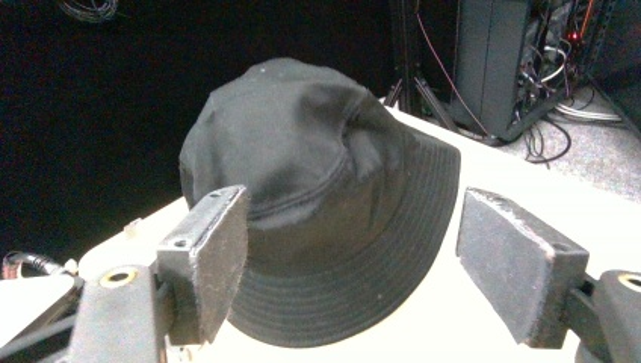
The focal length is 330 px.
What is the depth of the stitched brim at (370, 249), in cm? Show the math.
Real size: about 23.2 cm
Edge pixels: (257, 339), (457, 181)
Size in the image = sqrt((457 - 257)^2 + (339 - 181)^2) = 255 px
Distance from the camera = focal length * real size / size in the image = 330 * 23.2 / 255 = 30.0 cm
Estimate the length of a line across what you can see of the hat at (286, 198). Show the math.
Real size: about 22.8 cm
Edge pixels: (190, 134), (416, 285)
Size in the image = sqrt((416 - 190)^2 + (285 - 134)^2) = 272 px
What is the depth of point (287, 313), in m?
0.284
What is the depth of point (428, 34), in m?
1.377
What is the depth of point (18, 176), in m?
0.912
